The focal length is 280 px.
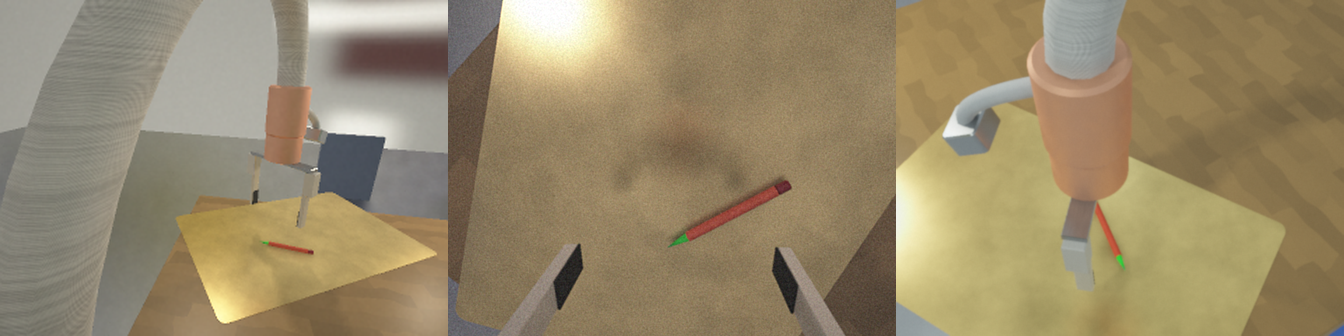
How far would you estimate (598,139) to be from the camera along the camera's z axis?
0.602 ft

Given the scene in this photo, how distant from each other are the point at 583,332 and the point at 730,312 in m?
0.124

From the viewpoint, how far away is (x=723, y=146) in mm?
181

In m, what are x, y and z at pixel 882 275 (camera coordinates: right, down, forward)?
(0.165, 0.084, 0.208)

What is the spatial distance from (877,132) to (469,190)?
0.277 metres

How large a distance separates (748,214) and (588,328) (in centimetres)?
16.5

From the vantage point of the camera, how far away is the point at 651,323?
22.9 centimetres

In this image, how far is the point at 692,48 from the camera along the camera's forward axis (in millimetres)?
164

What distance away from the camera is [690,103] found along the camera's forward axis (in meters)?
0.174

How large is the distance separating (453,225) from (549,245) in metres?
0.069

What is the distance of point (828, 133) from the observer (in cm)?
17.6

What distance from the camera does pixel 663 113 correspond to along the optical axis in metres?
0.177

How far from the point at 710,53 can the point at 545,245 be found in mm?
177

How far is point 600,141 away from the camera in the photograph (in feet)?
0.604

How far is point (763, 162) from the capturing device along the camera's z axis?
0.184 metres

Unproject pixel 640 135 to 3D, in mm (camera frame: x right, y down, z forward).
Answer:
(-20, -21, 182)

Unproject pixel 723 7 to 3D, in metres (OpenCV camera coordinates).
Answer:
(0.029, -0.091, 0.157)
